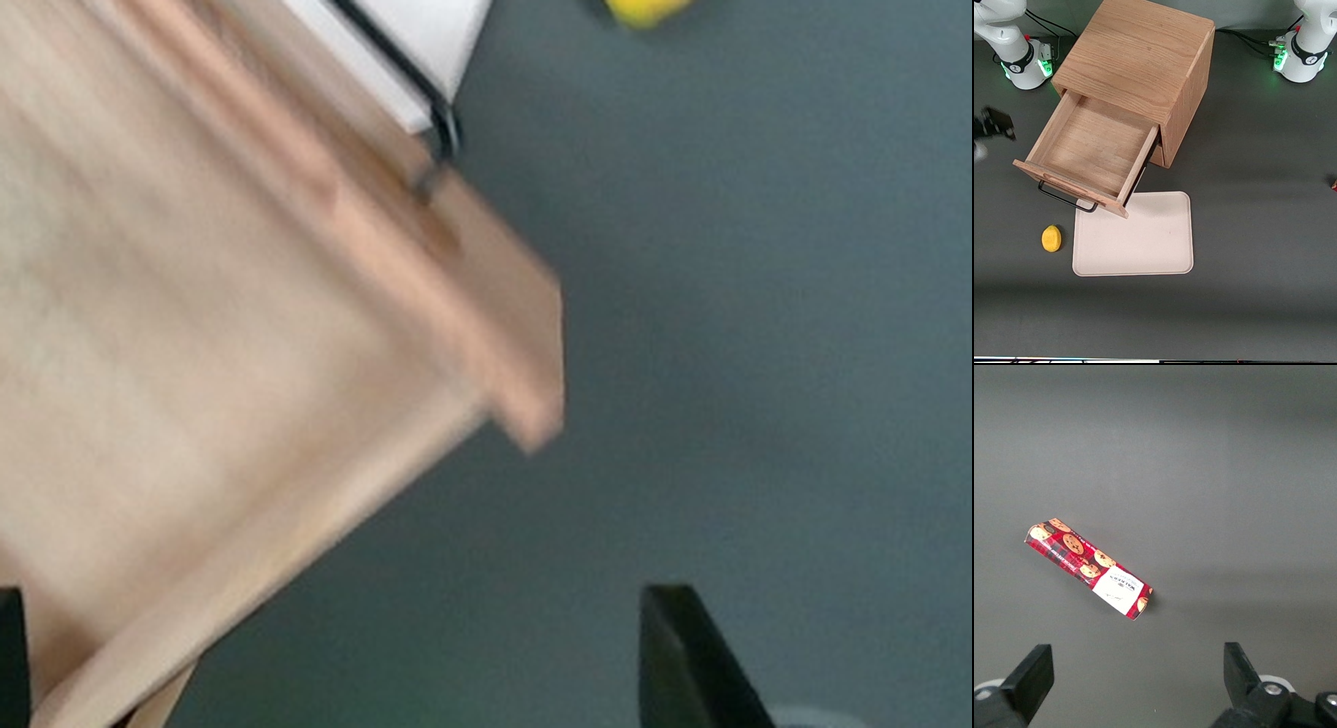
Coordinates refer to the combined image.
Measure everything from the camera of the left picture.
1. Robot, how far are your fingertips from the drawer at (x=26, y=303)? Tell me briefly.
285 millimetres away.
